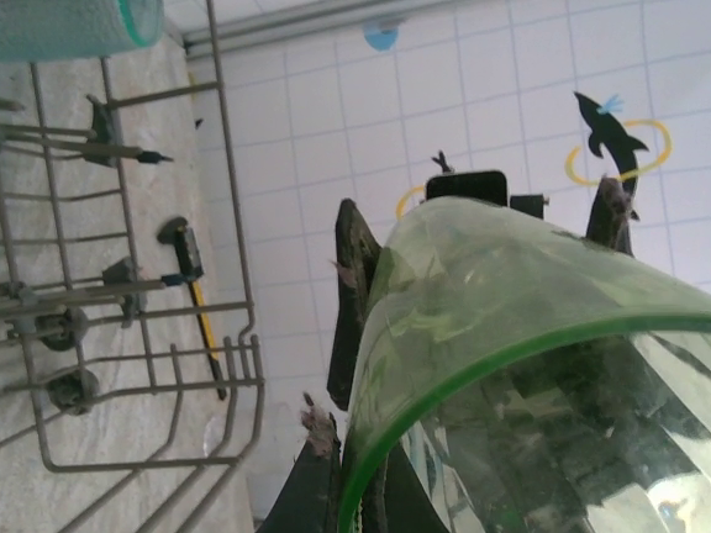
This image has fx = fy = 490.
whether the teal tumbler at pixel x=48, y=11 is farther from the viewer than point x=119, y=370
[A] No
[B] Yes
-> [A]
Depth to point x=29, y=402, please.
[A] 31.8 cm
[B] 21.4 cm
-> [A]
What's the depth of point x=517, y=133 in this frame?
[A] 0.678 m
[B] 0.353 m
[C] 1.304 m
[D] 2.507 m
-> [A]
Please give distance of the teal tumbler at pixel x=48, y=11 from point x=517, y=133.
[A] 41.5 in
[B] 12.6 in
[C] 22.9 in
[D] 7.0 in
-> [C]
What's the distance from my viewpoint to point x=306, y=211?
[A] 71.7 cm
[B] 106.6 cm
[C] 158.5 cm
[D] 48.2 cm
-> [A]
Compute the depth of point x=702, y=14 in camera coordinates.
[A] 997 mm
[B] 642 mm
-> [B]
